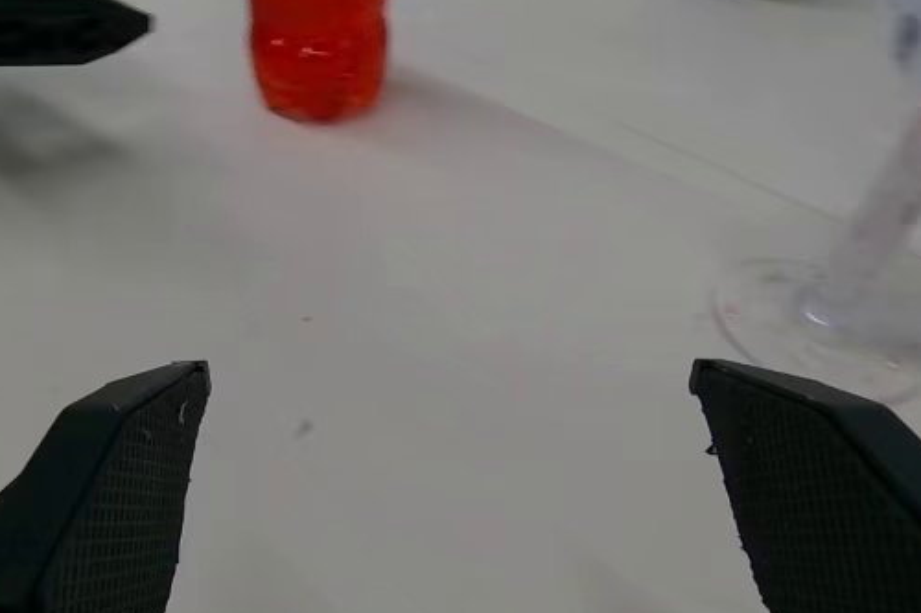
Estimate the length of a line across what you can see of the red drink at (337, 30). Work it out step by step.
True size ~ 5.8 cm
Edges: (252, 22), (386, 35)
Size in pixels = sqrt((386 - 252)**2 + (35 - 22)**2) = 135 px
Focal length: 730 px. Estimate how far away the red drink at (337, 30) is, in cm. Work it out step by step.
Depth = focal length * true size / size in pixels = 730 * 5.8 / 135 = 31.4 cm
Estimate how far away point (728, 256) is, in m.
0.27
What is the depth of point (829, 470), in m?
0.07
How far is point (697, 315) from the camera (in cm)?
24.6
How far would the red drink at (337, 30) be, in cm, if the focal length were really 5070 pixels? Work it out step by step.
Depth = focal length * true size / size in pixels = 5070 * 5.8 / 135 = 217.8 cm
